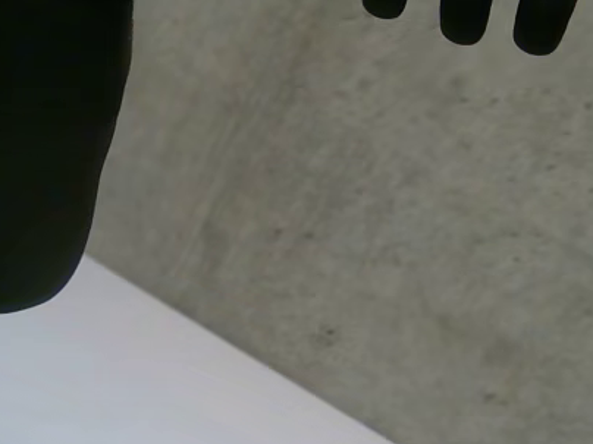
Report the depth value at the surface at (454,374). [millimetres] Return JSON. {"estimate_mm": 650}
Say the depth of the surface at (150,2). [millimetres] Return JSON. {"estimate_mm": 742}
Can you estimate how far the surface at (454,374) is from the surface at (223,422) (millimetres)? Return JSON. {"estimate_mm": 273}
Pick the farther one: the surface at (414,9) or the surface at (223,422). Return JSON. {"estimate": "surface at (414,9)"}
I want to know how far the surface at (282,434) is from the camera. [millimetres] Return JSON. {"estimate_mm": 572}
